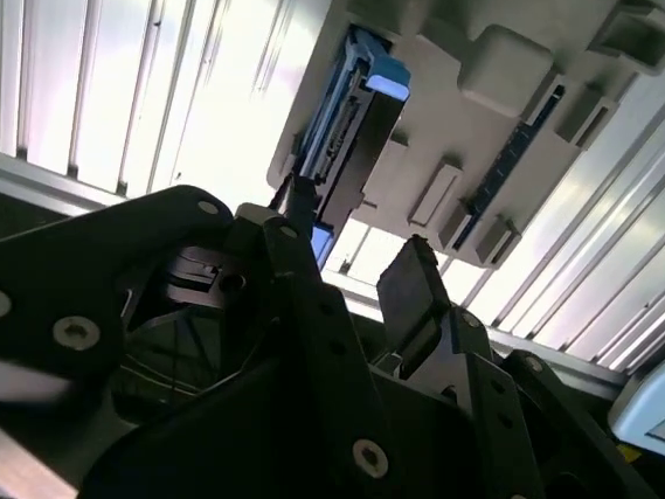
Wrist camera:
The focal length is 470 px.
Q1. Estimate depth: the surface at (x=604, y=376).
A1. I'd say 0.484 meters.

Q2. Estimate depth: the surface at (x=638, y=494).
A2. I'd say 0.085 meters.

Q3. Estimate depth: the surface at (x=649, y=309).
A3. I'd say 0.438 meters.

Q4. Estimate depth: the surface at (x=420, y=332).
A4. I'd say 0.124 meters.

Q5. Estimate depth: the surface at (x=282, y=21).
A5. I'd say 0.313 meters.

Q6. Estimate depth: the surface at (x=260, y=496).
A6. I'd say 0.060 meters.

